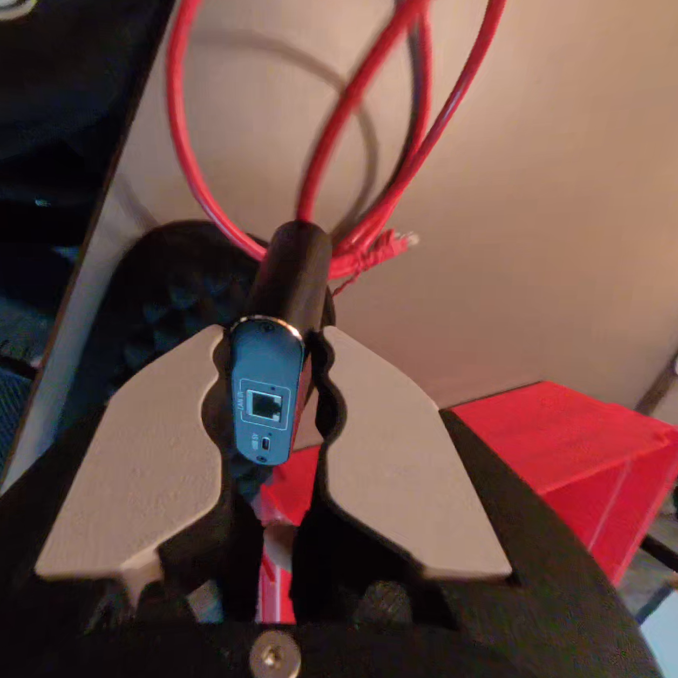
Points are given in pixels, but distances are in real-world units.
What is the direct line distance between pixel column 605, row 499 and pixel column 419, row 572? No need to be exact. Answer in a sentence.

In the real scene, pixel column 605, row 499 and pixel column 419, row 572 are separated by 39 centimeters, point to point.

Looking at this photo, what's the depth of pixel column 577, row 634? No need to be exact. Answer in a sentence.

Pixel column 577, row 634 sits 6 centimeters from the camera.

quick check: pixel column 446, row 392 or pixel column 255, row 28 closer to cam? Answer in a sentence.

When pixel column 446, row 392 and pixel column 255, row 28 are compared by distance to the camera, the closer is pixel column 255, row 28.

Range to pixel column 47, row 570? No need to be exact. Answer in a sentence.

The camera depth at pixel column 47, row 570 is 5 centimeters.

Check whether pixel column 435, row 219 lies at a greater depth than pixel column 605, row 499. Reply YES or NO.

NO.

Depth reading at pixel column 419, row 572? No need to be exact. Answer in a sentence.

The camera sees pixel column 419, row 572 at a depth of 6 centimeters.

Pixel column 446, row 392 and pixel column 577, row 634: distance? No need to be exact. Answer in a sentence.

A straight line from pixel column 446, row 392 to pixel column 577, row 634 would be 30 centimeters long.

